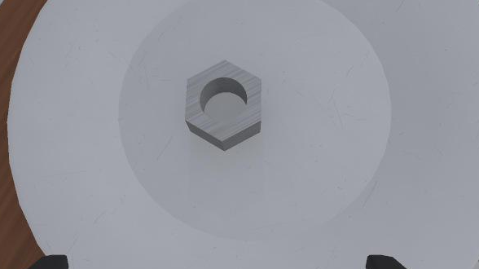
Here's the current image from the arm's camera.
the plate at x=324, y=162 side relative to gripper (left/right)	right
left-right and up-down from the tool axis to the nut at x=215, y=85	left: 0.001 m and up: 0.005 m
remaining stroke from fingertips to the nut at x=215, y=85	0.132 m
